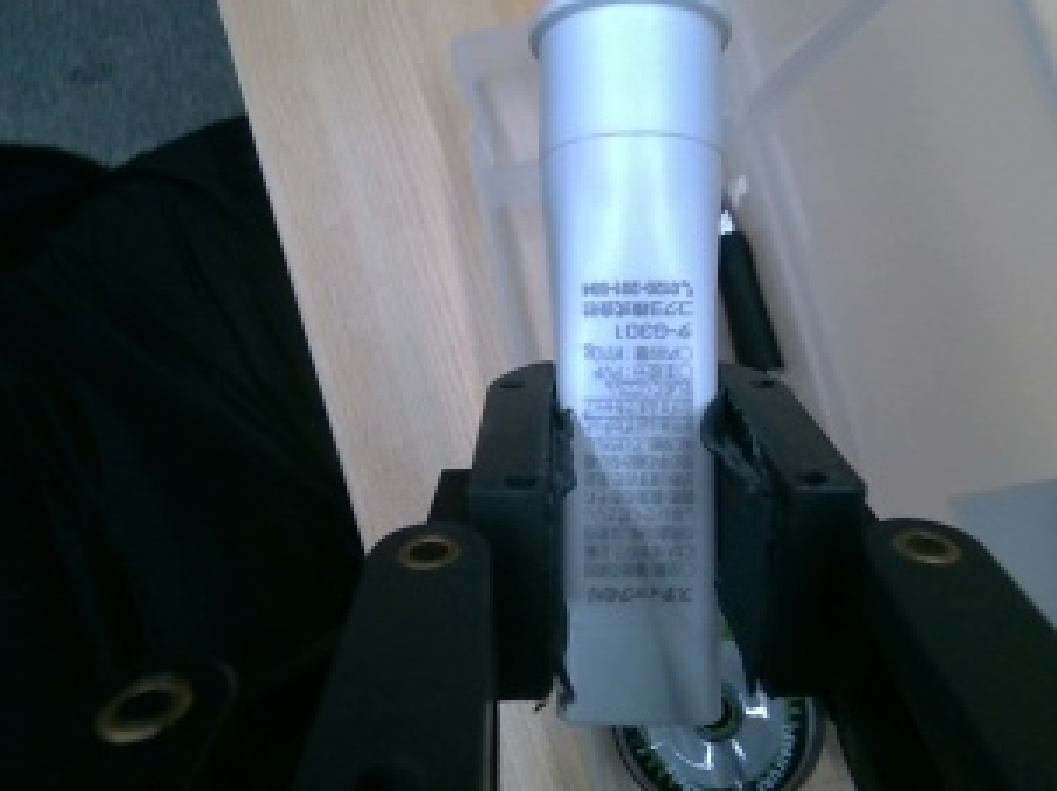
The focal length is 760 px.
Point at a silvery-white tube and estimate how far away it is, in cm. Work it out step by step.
Pixel: (631, 33)
Opposite edges: (558, 351), (712, 351)
Span in pixels = 712 - 558 = 154 px
Physical span ~ 1.8 cm
Depth = focal length * physical span / span in pixels = 760 * 1.8 / 154 = 8.9 cm
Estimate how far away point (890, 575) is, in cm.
6.4
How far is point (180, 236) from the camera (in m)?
0.303
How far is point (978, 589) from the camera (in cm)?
6.2
